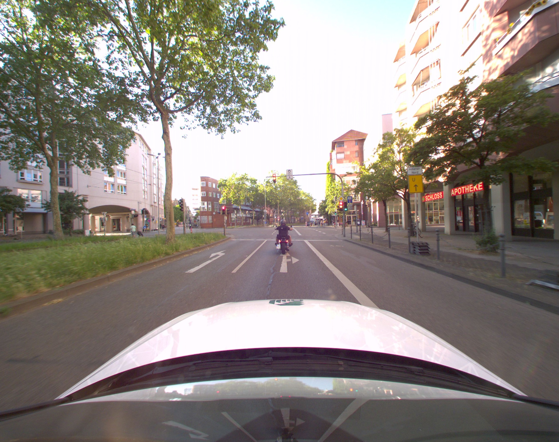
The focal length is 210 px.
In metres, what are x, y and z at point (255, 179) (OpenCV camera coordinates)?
(-8.09, -11.75, 61.67)

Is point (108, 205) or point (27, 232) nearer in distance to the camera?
point (27, 232)

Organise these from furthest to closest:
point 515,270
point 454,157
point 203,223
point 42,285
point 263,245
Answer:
point 203,223 → point 263,245 → point 454,157 → point 515,270 → point 42,285

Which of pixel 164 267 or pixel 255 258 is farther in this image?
pixel 255 258

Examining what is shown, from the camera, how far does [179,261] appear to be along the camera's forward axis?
8.42 meters

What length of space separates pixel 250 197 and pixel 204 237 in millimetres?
55112

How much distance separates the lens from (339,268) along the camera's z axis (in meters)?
6.45

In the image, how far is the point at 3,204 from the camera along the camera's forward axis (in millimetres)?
21190

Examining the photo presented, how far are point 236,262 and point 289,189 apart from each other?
54.8 m

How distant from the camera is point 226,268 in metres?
6.82

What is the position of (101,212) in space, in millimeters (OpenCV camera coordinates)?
(-39110, -1461, 44874)

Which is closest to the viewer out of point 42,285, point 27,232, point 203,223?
point 42,285

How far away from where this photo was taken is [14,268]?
16.7ft

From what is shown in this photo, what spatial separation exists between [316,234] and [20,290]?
1881 cm

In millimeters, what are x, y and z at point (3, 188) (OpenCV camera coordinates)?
(-33894, -3736, 25344)

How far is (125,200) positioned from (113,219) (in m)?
20.8

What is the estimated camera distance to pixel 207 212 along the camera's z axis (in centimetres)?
7165

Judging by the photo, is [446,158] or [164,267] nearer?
[164,267]

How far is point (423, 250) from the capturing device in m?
8.12

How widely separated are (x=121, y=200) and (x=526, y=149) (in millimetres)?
52521

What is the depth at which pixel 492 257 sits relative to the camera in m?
7.03

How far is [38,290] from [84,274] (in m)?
1.24

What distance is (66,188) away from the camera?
31.5 m
